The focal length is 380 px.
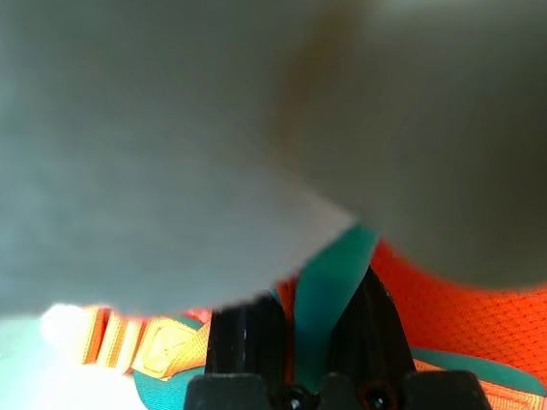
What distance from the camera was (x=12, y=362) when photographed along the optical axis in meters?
0.209

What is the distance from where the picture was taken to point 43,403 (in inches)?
7.65

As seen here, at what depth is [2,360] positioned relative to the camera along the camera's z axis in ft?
0.689

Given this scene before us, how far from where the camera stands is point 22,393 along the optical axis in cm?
19.8

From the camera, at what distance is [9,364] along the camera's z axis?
0.208 metres

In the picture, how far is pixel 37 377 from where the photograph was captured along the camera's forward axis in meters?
0.202

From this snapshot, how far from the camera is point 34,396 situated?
0.197m

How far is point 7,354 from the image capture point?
0.695 feet

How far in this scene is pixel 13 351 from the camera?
8.35 inches
